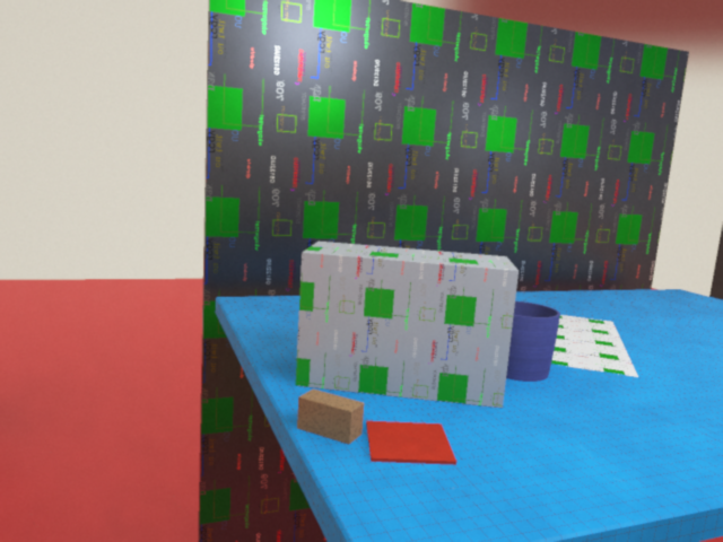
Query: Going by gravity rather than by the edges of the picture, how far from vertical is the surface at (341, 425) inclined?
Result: Around 0°
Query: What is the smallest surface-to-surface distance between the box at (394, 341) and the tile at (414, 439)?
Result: Around 2.4 in
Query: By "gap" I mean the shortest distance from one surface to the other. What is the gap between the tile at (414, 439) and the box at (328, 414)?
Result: Around 0.2 in
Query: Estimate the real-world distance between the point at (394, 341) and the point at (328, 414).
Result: Around 5.0 in
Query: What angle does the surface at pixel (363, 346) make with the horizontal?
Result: Around 90°
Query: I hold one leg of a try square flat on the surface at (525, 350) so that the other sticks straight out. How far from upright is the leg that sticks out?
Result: Around 87°
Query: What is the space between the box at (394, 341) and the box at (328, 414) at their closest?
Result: Around 3.1 in
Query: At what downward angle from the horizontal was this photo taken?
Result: Around 10°
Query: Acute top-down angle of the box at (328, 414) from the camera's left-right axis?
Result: Around 27°
